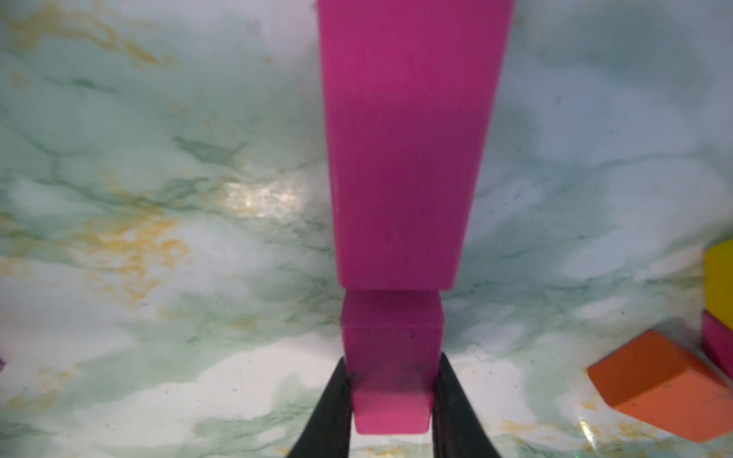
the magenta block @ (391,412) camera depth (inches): 3.4
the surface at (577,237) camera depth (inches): 2.9
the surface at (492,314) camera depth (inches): 3.5
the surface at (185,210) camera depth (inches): 2.7
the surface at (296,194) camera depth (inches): 2.6
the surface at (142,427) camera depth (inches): 4.7
